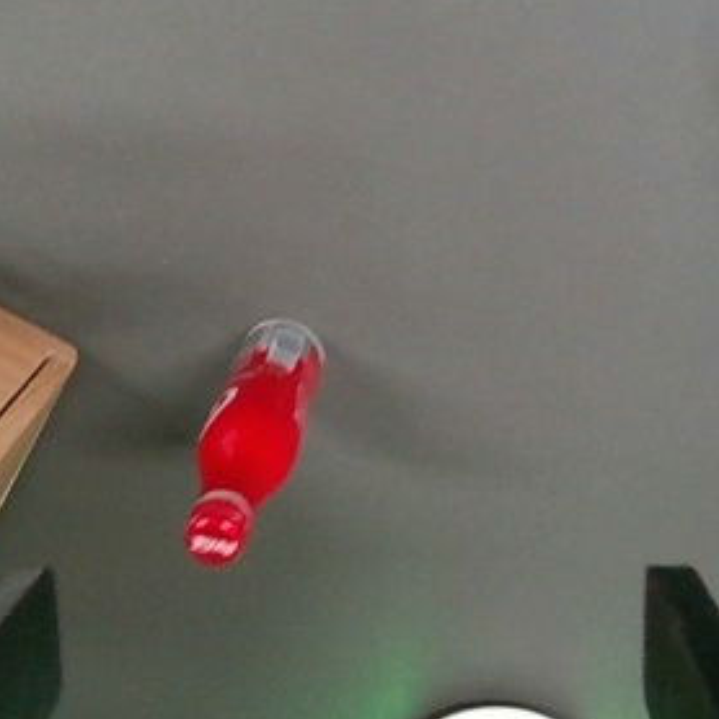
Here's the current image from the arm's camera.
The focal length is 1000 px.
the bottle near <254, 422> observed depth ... 51.5 cm
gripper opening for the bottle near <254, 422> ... 5.0 cm
